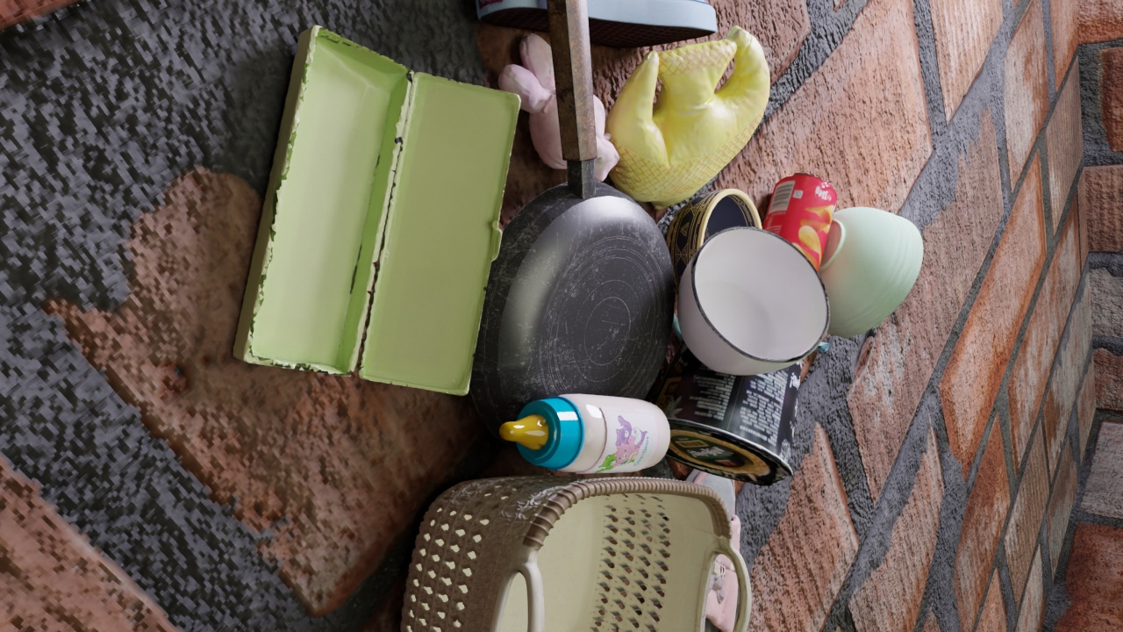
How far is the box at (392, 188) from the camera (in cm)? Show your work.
Edges: (397, 62), (330, 374)
Actual size ≈ 18.4 cm
Size in the image = √((397 - 330)² + (374 - 62)²) = 319 px
Focal length ≈ 810 px
Distance = focal length × actual size / size in the image = 810 × 18.4 / 319 = 46.7 cm
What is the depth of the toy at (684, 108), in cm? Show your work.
Edges: (747, 31), (626, 193)
Actual size ≈ 16.7 cm
Size in the image = √((747 - 626)² + (193 - 31)²) = 202 px
Distance = focal length × actual size / size in the image = 810 × 16.7 / 202 = 67.0 cm
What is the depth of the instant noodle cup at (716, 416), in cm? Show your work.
Edges: (650, 393), (798, 393)
Actual size ≈ 12.9 cm
Size in the image = 798 - 650 = 148 px
Distance = focal length × actual size / size in the image = 810 × 12.9 / 148 = 70.6 cm
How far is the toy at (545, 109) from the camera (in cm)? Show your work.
Edges: (505, 65), (606, 178)
Actual size ≈ 10.9 cm
Size in the image = √((606 - 505)² + (178 - 65)²) = 152 px
Distance = focal length × actual size / size in the image = 810 × 10.9 / 152 = 58.1 cm
